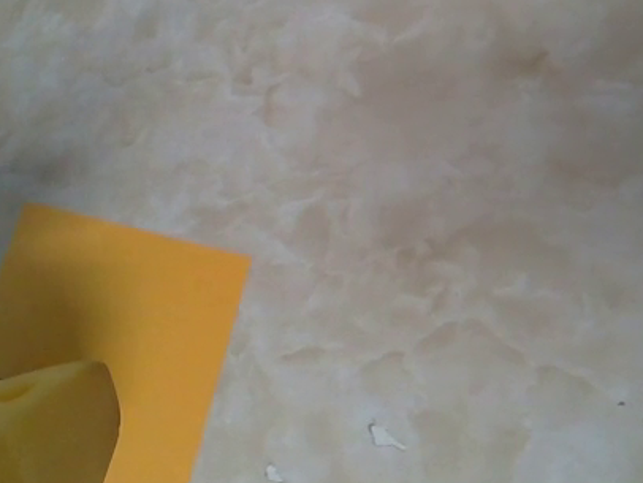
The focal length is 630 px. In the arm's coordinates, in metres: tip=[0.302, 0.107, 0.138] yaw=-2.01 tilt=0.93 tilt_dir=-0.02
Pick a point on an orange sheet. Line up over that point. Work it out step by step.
Orange sheet: pixel (136, 301)
Where the gripper would land: (610, 396)
Gap right in the picture ≈ -0.226 m
Gap up in the picture ≈ 0.046 m
Picture right, in the arm's axes = (cos(yaw), sin(yaw)) = (cos(-2.01), sin(-2.01)) = (-0.425, -0.905)
Picture up, in the arm's axes = (-sin(yaw), cos(yaw)) = (0.905, -0.425)
Move = gap right × picture right + gap up × picture up = -0.226 × (-0.425, -0.905) + 0.046 × (0.905, -0.425) = (0.138, 0.185) m
Goal = tip + move = (0.302, 0.107) + (0.138, 0.185) = (0.440, 0.292) m
Distance to move = √(0.138² + 0.185²) = 0.231 m
Lined up already (within 0.02 m)? 0.231 ≥ 0.02, so no
